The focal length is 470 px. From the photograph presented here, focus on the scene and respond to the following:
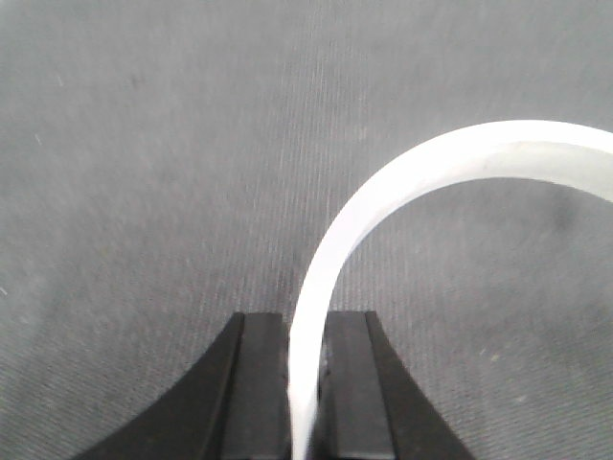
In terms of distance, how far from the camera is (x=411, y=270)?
197 mm

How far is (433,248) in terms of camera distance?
0.202m

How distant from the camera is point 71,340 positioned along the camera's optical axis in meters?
0.187

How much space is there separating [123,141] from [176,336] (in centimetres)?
11.0

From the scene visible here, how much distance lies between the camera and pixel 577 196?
0.214 meters

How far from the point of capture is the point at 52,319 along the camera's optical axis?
192mm

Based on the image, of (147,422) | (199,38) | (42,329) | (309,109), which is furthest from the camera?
(199,38)

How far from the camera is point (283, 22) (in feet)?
0.978

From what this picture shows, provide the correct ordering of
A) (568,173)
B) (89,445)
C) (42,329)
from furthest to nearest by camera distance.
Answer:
(42,329) → (89,445) → (568,173)

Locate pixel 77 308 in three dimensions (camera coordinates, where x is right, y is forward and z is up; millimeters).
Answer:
(-88, 195, -41)

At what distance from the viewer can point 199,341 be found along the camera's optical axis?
0.185 m

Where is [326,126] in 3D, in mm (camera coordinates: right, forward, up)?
(17, 247, 43)

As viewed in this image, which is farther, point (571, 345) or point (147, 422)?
point (571, 345)

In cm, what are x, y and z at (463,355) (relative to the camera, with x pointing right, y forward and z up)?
(6.3, 17.7, -5.5)

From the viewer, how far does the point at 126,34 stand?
0.960ft

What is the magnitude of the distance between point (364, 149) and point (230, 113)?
74mm

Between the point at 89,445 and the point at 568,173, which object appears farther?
the point at 89,445

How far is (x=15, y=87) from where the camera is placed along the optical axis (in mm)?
266

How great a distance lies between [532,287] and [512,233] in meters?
0.025

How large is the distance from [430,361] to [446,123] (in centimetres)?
12.6

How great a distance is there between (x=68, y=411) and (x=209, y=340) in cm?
5.5

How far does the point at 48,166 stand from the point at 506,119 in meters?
0.232

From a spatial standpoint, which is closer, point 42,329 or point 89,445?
point 89,445
